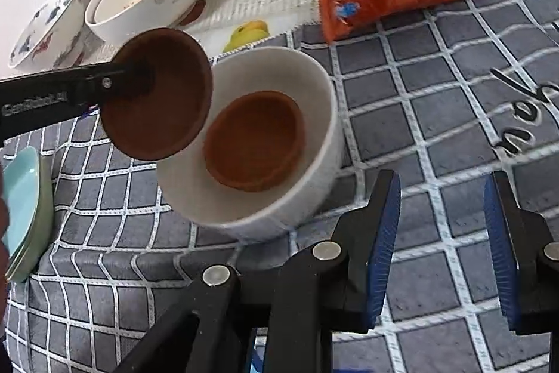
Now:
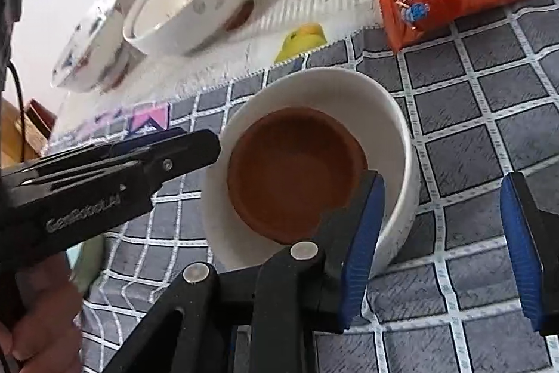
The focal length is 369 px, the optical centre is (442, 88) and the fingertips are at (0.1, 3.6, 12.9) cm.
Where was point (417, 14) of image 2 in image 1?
[349, 11]
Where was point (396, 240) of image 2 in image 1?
[319, 194]
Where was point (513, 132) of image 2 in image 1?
[424, 109]
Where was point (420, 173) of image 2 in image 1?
[344, 141]
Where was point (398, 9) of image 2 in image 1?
[333, 6]
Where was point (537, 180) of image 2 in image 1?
[444, 144]
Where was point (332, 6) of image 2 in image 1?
[276, 6]
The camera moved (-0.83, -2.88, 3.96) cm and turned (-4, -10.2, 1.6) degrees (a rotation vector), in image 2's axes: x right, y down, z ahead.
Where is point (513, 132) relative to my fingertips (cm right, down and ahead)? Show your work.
In image 1: (424, 109)
Lens distortion: small
With the camera's turn undone = (424, 109) rotated by (4, 10.2, -1.6) degrees = (490, 83)
Parallax in y = 83 - 132 = -49 px
Pixels from centre = 83 - 88 = -5 px
Depth = (focal length × move down - pixels from centre × move ahead) / parallax = (369 × (-2.88) - (-5) × 3.96) / (-49) = (-1062.72 - (-19.8)) / (-49) = -1042.92 / (-49) = 21.3 cm
Right of the camera = (x - centre x) × depth / focal length = (513 - 442) × 21.3 / 369 = 4.1 cm
Down from the camera = (y - centre y) × depth / focal length = (132 - 88) × 21.3 / 369 = 2.5 cm
Offset = (right, down, depth) - fingertips = (4.1, 2.5, 21.3) - (0.1, 3.6, 12.9) = (4.0, -1.1, 8.4) cm
Between the fingers? no
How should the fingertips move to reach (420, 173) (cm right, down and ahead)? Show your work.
In image 1: (344, 141)
Lens distortion: small
With the camera's turn undone = (344, 141) rotated by (4, 10.2, -1.6) degrees = (413, 115)
Parallax in y = 115 - 173 = -58 px
Pixels from centre = 115 - 88 = 27 px
Depth = (focal length × move down - pixels from centre × move ahead) / parallax = (369 × (-2.88) - 27 × 3.96) / (-58) = (-1062.72 - 106.92) / (-58) = -1169.64 / (-58) = 20.2 cm
Right of the camera = (x - centre x) × depth / focal length = (420 - 442) × 20.2 / 369 = -1.2 cm
Down from the camera = (y - centre y) × depth / focal length = (173 - 88) × 20.2 / 369 = 4.7 cm
Offset = (right, down, depth) - fingertips = (-1.2, 4.7, 20.2) - (0.1, 3.6, 12.9) = (-1.3, 1.1, 7.3) cm
Between the fingers? no
